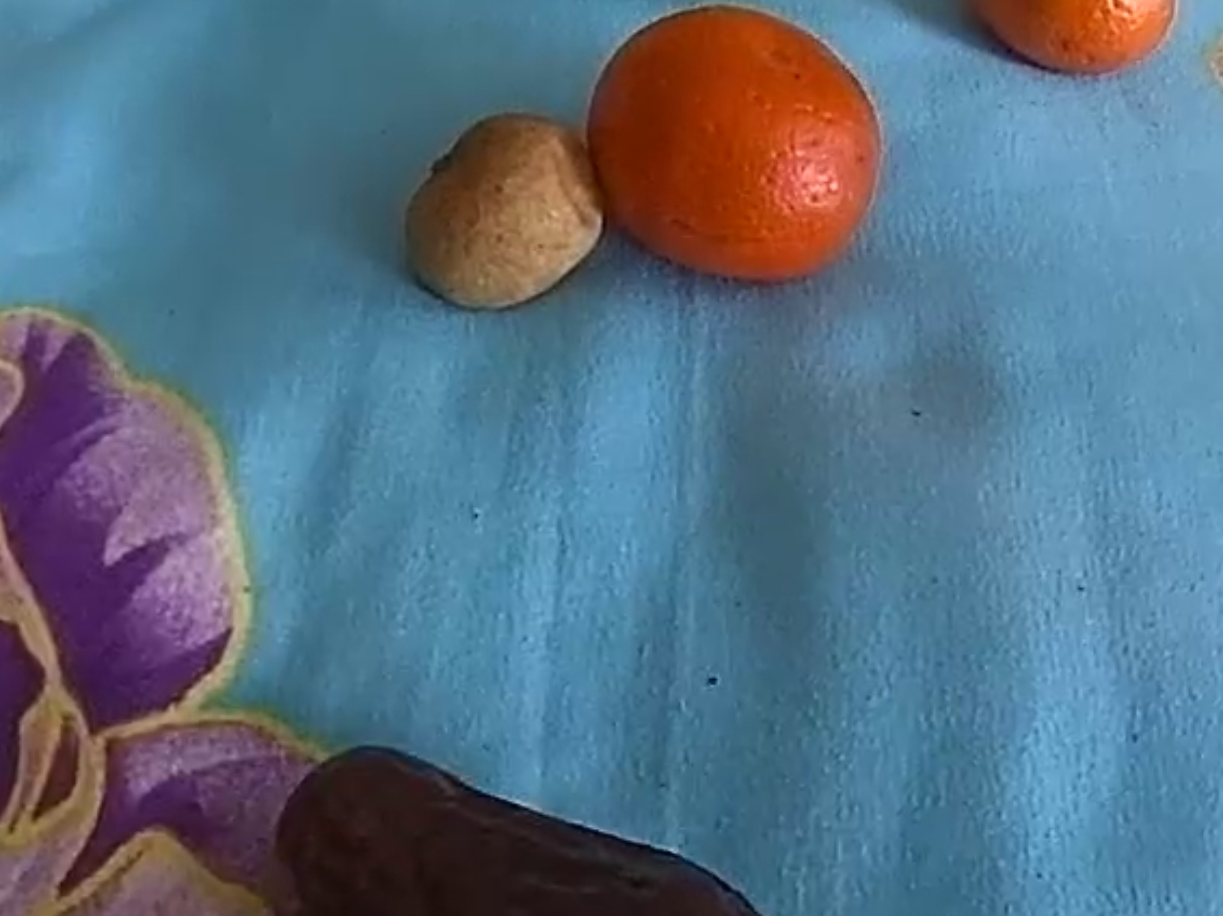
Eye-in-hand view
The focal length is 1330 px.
<question>Can I get the width of the tan fruit near 504,210? No need to be exact.</question>
<answer>roughly 1 in</answer>
<question>At what distance from the camera does the tan fruit near 504,210 appear? No need to be exact.</question>
<answer>roughly 6 in</answer>
